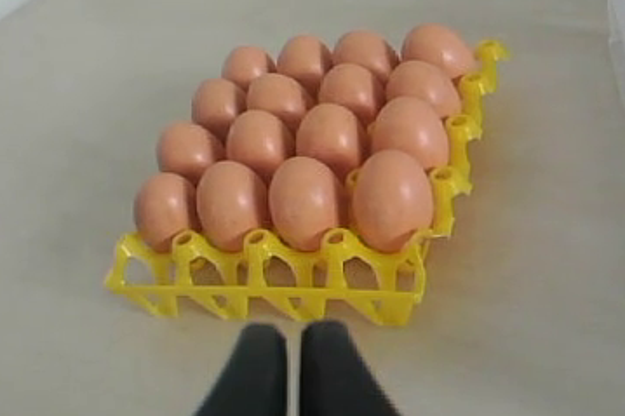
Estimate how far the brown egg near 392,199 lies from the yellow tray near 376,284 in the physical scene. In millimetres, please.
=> 53 millimetres
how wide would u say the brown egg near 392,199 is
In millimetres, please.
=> 43 millimetres
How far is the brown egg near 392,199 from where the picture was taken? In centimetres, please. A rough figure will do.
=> 45 centimetres
